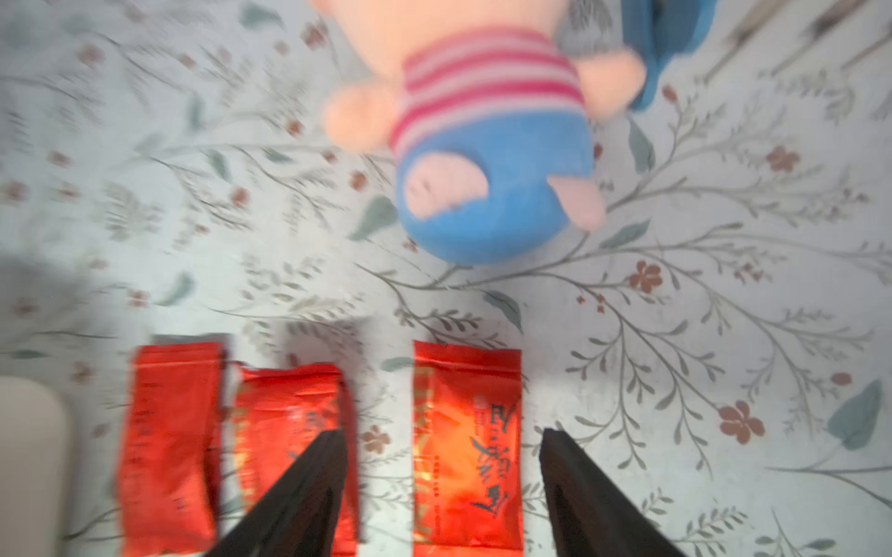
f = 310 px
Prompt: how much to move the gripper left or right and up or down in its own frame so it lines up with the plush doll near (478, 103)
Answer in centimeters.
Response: To line the gripper up with the plush doll near (478, 103) in its own frame, it should move 1 cm right and 9 cm up.

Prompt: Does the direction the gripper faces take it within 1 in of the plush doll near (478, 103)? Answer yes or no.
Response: No

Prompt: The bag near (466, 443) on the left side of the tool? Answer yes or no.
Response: No

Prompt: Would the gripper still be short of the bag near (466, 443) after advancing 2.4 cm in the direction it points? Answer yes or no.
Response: Yes

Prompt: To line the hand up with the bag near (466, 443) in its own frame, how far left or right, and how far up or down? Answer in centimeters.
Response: In the gripper's frame, pointing the fingers straight at the bag near (466, 443) calls for a shift of 1 cm right and 5 cm down.

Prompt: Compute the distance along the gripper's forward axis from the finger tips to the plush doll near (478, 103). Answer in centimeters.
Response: The plush doll near (478, 103) lies ahead of the gripper tips, along the gripper axis, by 6 cm.

